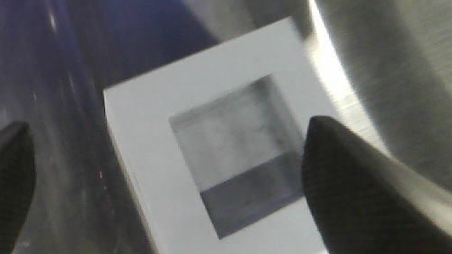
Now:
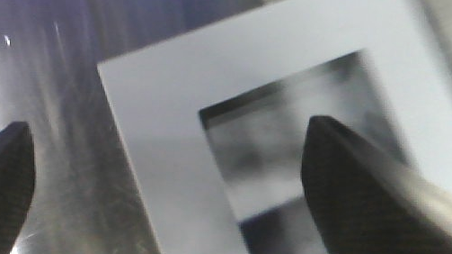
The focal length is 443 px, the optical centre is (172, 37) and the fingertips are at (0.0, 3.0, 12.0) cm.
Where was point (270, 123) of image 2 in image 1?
[219, 126]
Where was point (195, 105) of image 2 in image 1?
[166, 115]
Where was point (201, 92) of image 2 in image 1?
[171, 106]
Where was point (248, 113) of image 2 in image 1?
[203, 120]
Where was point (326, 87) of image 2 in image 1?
[254, 101]
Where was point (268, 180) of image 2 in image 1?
[218, 164]
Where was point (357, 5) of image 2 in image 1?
[267, 45]
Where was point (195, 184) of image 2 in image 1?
[170, 169]
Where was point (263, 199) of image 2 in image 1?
[216, 176]
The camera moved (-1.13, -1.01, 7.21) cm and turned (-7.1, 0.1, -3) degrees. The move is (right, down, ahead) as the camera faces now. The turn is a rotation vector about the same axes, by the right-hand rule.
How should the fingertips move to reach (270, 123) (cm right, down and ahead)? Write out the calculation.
Same point in image 1: (219, 126)
Lens distortion: small
With the camera's turn undone = (219, 126) rotated by (7.1, -0.1, 3) degrees = (214, 72)
Parallax in x = 214 - 270 = -56 px
Pixels from centre = 214 - 172 = 42 px
Depth = (focal length × move right - pixels from centre × move ahead) / parallax = (443 × (-1.13) - 42 × 7.21) / (-56) = (-500.59 - 302.82) / (-56) = -803.41 / (-56) = 14.3 cm
Right of the camera = (x - centre x) × depth / focal length = (270 - 172) × 14.3 / 443 = 3.2 cm
Down from the camera = (y - centre y) × depth / focal length = (123 - 37) × 14.3 / 443 = 2.8 cm
From the fingertips = (right, down, depth) - fingertips = (3.2, 2.8, 14.3) - (0.0, 3.0, 12.0) = (3.2, -0.2, 2.3) cm
Between the fingers? no
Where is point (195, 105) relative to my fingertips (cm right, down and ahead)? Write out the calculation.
Same point in image 1: (166, 115)
Lens distortion: small
With the camera's turn undone = (166, 115) rotated by (7.1, -0.1, 3) degrees = (163, 59)
Parallax in y = 59 - 105 = -46 px
Pixels from centre = 59 - 37 = 22 px
Depth = (focal length × move down - pixels from centre × move ahead) / parallax = (443 × (-1.01) - 22 × 7.21) / (-46) = (-447.43 - 158.62) / (-46) = -606.05 / (-46) = 13.2 cm
Right of the camera = (x - centre x) × depth / focal length = (195 - 172) × 13.2 / 443 = 0.7 cm
Down from the camera = (y - centre y) × depth / focal length = (105 - 37) × 13.2 / 443 = 2.0 cm
From the fingertips = (right, down, depth) - fingertips = (0.7, 2.0, 13.2) - (0.0, 3.0, 12.0) = (0.7, -1.0, 1.2) cm
Between the fingers? maybe
